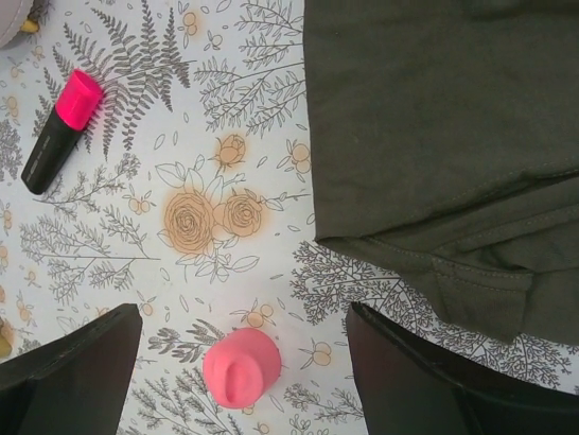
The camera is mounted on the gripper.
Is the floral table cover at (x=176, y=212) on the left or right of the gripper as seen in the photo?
left

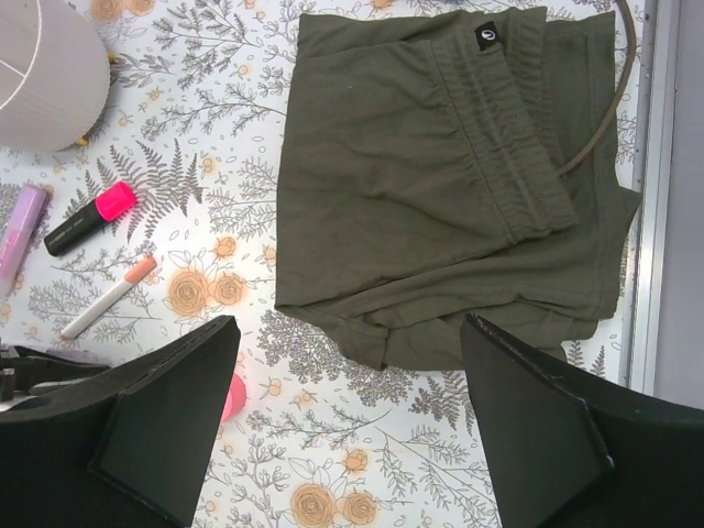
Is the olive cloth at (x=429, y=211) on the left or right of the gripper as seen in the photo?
right

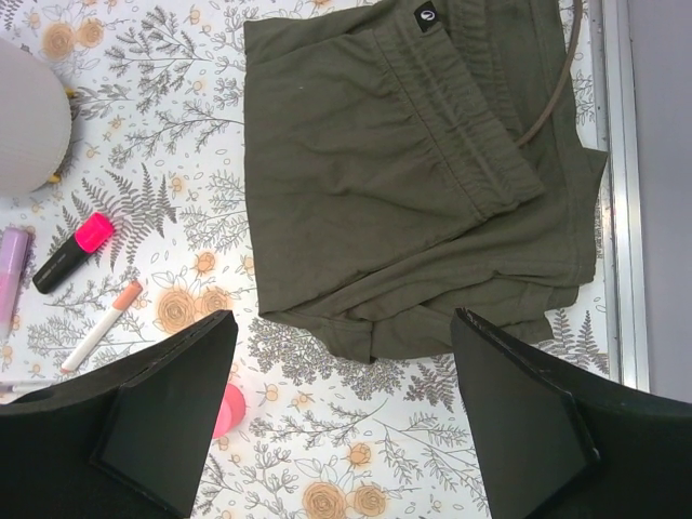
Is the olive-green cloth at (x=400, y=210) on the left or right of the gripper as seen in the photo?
right

